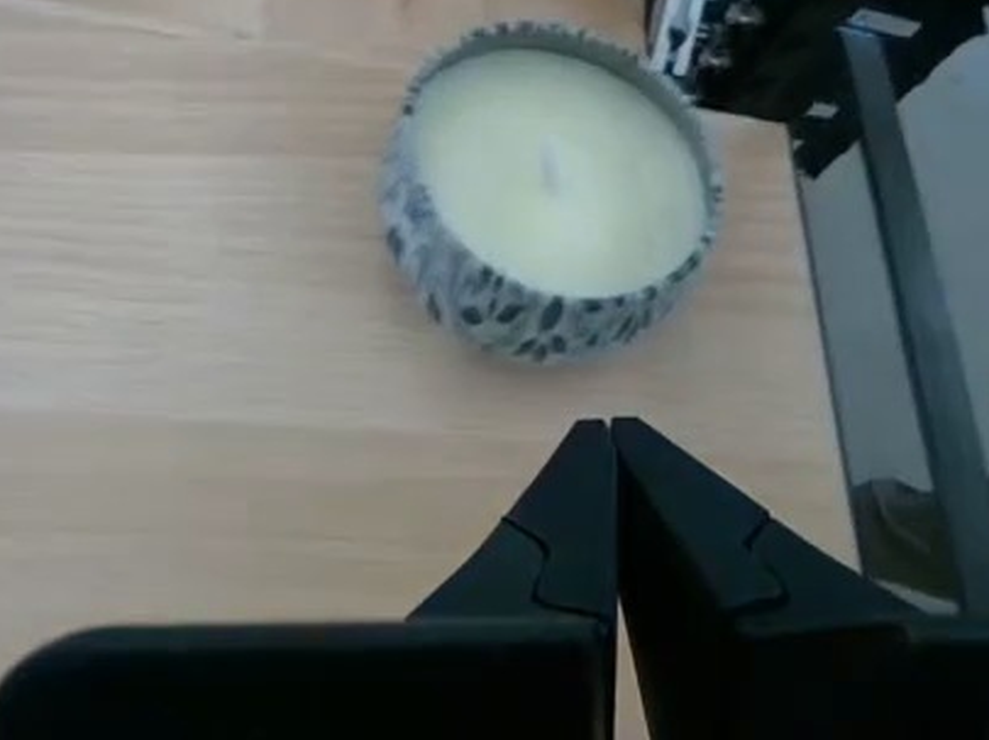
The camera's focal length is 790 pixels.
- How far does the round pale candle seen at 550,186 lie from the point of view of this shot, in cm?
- 14.2 cm
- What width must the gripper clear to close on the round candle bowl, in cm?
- 5.9 cm
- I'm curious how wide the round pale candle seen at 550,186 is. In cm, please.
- 5.8 cm
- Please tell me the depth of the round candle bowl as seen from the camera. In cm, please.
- 13.6 cm
